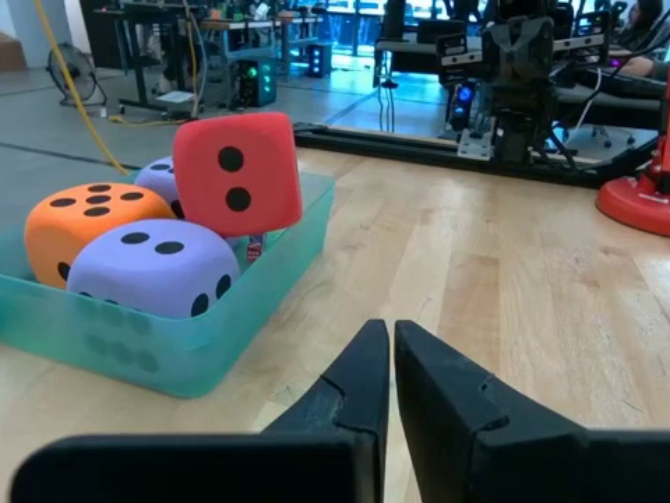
For the surface at <466, 443> and the surface at <526, 294>, whose distance to the camera is larger?
The surface at <526, 294>.
Quick one: depth of the surface at <599, 324>?
About 14.3 inches.
The surface at <325, 134>: how much farther than the surface at <191, 445>?
About 29.8 inches.
Looking at this photo, what's the depth of the surface at <656, 355>?
About 13.1 inches.
Report the depth value at the surface at <563, 256>.
About 18.3 inches.
